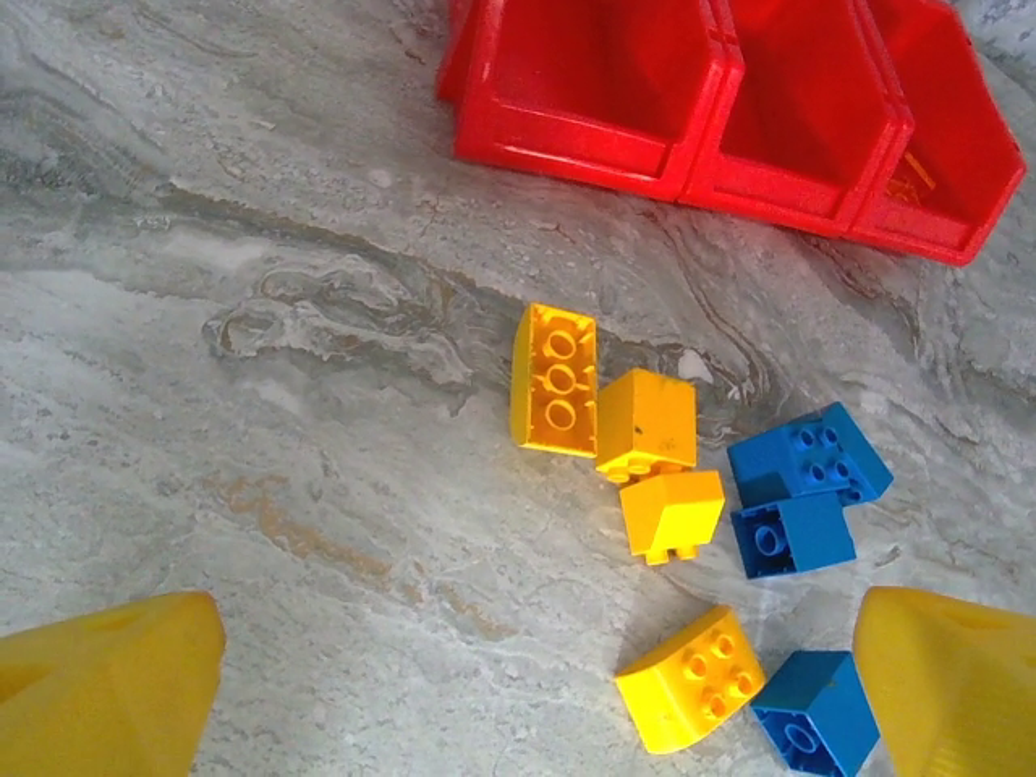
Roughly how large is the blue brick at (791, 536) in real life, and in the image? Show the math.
Real size ~ 4.8 cm
Edge pixels: (739, 548), (845, 524)
Size in the image = sqrt((845 - 739)**2 + (548 - 524)**2) = 109 px
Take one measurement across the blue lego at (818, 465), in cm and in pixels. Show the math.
Real size ~ 7.1 cm
Edge pixels: (740, 497), (869, 445)
Size in the image = sqrt((869 - 740)**2 + (497 - 445)**2) = 139 px
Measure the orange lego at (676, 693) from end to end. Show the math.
Real size ~ 5.6 cm
Edge pixels: (634, 723), (748, 645)
Size in the image = sqrt((748 - 634)**2 + (723 - 645)**2) = 138 px
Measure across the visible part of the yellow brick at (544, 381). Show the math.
Real size ~ 3.6 cm
Edge pixels: (512, 381), (596, 381)
Size in the image = 596 - 512 = 84 px
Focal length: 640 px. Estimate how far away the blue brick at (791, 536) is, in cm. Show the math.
Depth = focal length * real size / size in the image = 640 * 4.8 / 109 = 28.2 cm
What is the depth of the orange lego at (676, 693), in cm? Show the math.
Depth = focal length * real size / size in the image = 640 * 5.6 / 138 = 26.0 cm
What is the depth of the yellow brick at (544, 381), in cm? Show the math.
Depth = focal length * real size / size in the image = 640 * 3.6 / 84 = 27.4 cm
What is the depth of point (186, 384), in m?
0.226
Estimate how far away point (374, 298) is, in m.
0.268
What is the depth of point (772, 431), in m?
0.297
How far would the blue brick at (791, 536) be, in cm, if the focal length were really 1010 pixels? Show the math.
Depth = focal length * real size / size in the image = 1010 * 4.8 / 109 = 44.5 cm
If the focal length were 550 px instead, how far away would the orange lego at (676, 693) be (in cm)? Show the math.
Depth = focal length * real size / size in the image = 550 * 5.6 / 138 = 22.3 cm
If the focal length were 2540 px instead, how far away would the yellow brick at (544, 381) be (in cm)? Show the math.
Depth = focal length * real size / size in the image = 2540 * 3.6 / 84 = 108.9 cm
